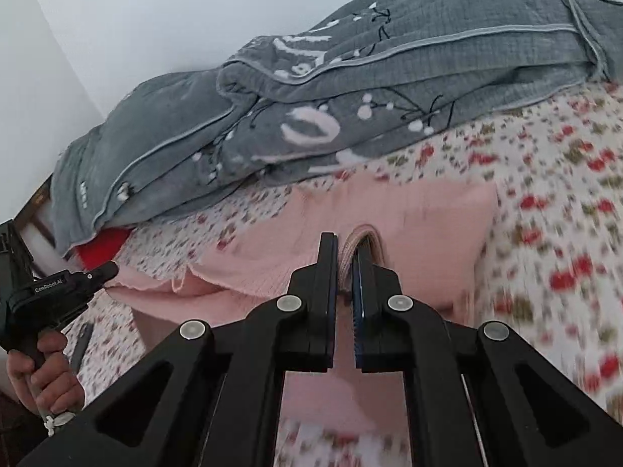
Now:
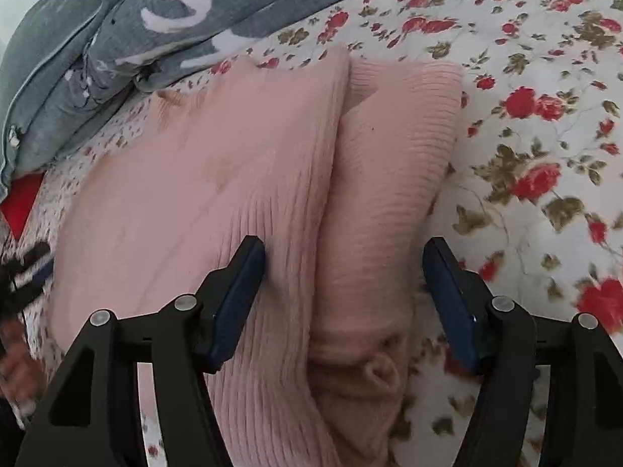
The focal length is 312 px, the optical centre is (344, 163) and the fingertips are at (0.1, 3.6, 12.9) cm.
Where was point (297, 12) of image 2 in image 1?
[399, 143]
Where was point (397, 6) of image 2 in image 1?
[464, 144]
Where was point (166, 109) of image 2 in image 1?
[306, 201]
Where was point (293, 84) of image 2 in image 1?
[405, 194]
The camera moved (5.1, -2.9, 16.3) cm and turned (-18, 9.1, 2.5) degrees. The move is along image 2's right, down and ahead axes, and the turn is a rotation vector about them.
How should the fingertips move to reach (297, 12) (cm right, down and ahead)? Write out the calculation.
Same point in image 1: (399, 143)
Lens distortion: too large to triangulate
Depth by eye ≈ 27.6 cm
Right of the camera ≈ -4.6 cm
Down from the camera ≈ -14.7 cm
Offset = (right, down, depth) − fingertips = (-4.6, -14.7, 27.6) − (0.1, 3.6, 12.9) = (-4.7, -18.3, 14.7) cm
Between the fingers? no
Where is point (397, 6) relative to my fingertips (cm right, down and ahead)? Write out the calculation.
Same point in image 1: (464, 144)
Lens distortion: too large to triangulate
Depth by eye ≈ 23.0 cm
Right of the camera ≈ 4.4 cm
Down from the camera ≈ -12.9 cm
Offset = (right, down, depth) − fingertips = (4.4, -12.9, 23.0) − (0.1, 3.6, 12.9) = (4.3, -16.5, 10.1) cm
Between the fingers? no
